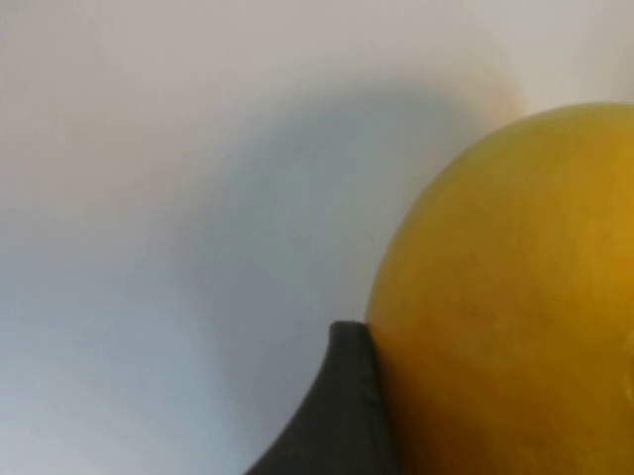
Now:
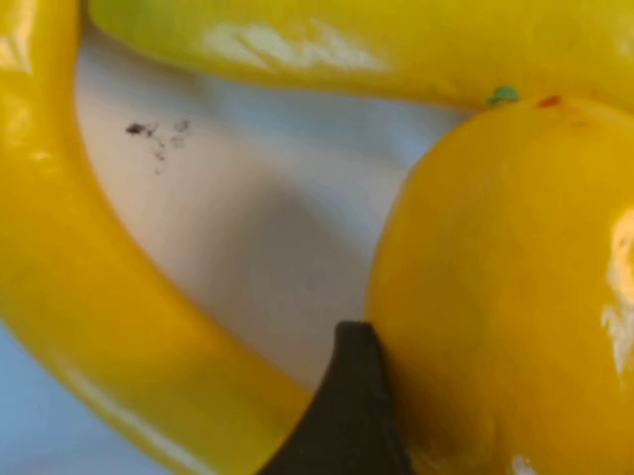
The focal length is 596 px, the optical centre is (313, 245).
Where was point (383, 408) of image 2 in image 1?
on the gripper
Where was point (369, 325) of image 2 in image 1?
on the gripper
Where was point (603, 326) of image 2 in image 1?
out of view
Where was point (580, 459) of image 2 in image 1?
out of view
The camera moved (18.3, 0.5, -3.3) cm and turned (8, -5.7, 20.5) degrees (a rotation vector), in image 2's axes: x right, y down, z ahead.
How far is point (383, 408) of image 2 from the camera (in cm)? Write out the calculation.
Same point in image 1: it moves with the camera, so can't triangulate
Estimated depth: about 7.9 cm
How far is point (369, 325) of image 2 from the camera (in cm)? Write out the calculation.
Same point in image 1: it moves with the camera, so can't triangulate
Estimated depth: about 10.7 cm
